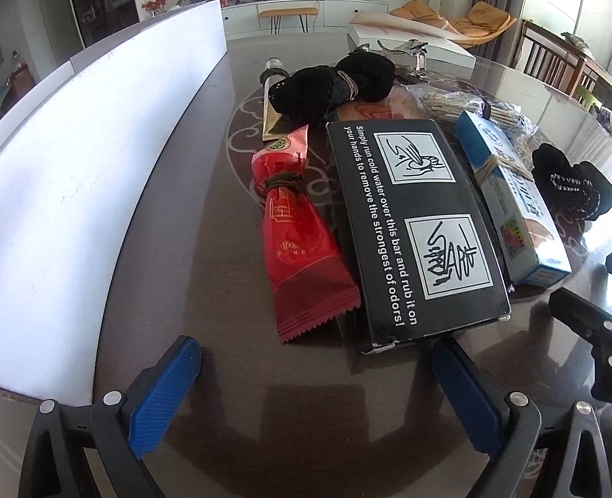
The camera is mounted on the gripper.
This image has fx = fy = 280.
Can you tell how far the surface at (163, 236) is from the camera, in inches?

5.8 in

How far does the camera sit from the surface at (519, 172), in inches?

5.6 in

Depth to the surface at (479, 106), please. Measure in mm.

185 mm

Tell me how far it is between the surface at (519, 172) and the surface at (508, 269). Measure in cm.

7.4 cm

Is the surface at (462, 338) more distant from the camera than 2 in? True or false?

true

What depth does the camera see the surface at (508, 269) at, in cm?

12.6 cm

